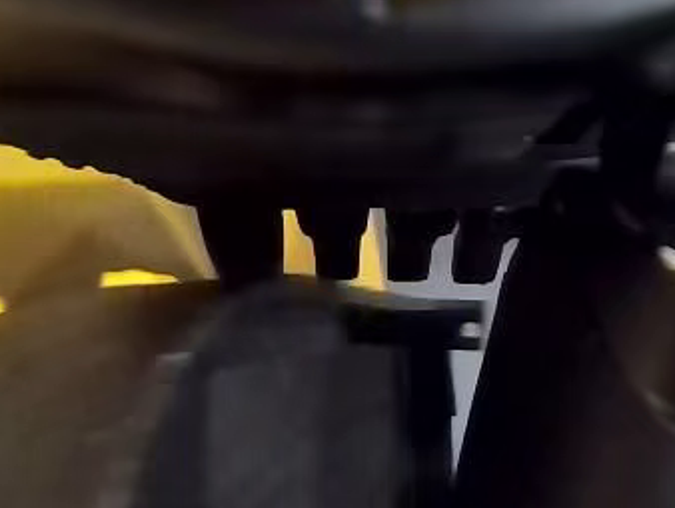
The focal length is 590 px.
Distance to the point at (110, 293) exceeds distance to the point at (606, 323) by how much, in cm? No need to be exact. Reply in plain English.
3 centimetres, approximately.
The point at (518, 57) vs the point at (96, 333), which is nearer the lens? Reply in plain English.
Should be the point at (518, 57).
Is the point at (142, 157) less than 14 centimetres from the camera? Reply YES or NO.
YES
